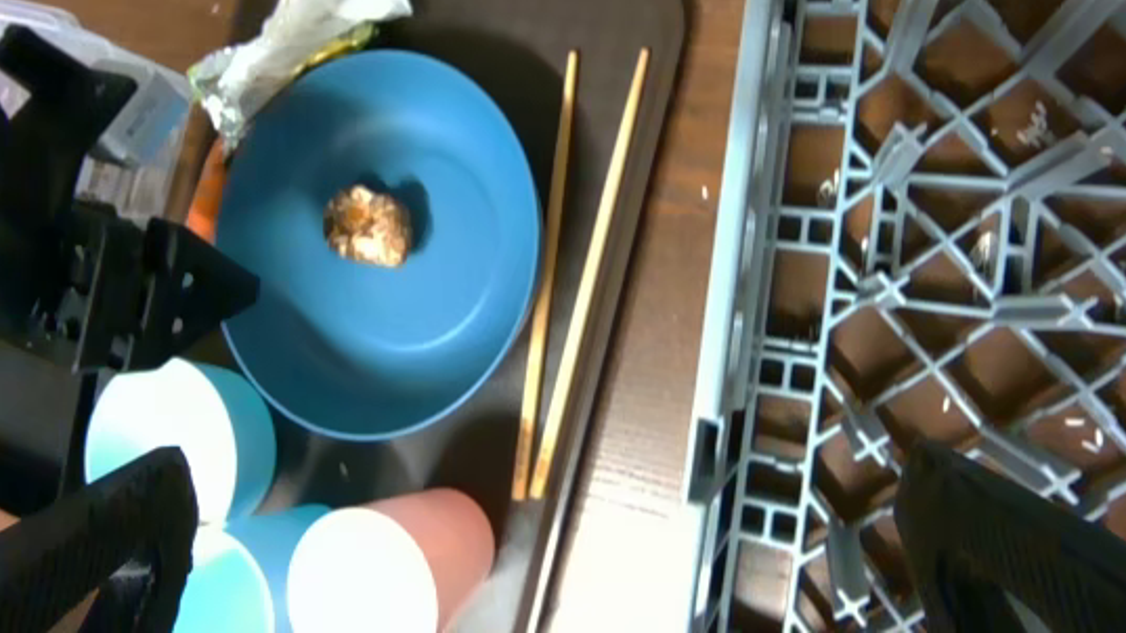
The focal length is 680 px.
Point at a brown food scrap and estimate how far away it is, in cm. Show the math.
Pixel: (370, 233)
Edge pixels: (359, 260), (376, 193)
Apparent size = √((376 − 359)² + (260 − 193)²) = 69 px
Physical size ≈ 3.8 cm
Depth = focal length × physical size / apparent size = 680 × 3.8 / 69 = 37.4 cm
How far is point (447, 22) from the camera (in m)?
0.403
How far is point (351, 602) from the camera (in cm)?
29.5
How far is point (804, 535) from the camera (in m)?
0.299
